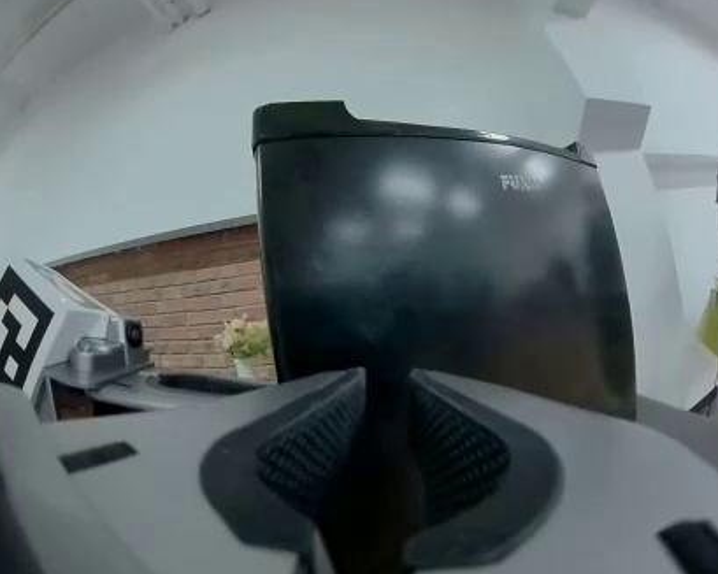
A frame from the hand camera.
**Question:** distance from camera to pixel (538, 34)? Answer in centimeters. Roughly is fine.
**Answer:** 64 cm

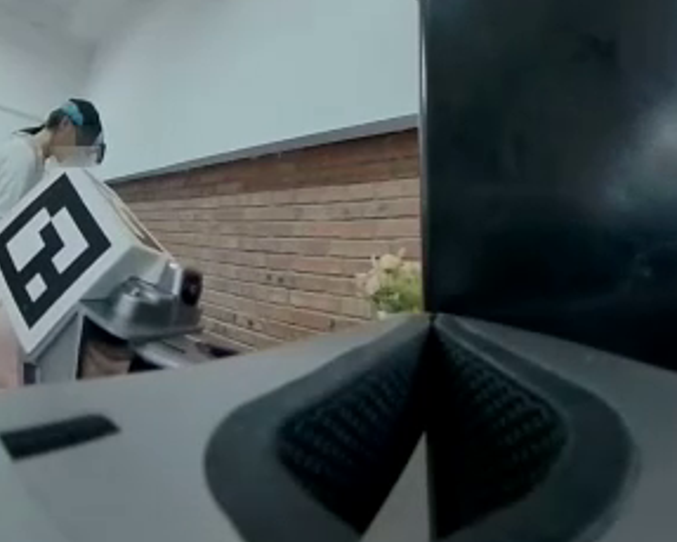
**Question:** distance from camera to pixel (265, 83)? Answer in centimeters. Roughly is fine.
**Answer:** 123 cm

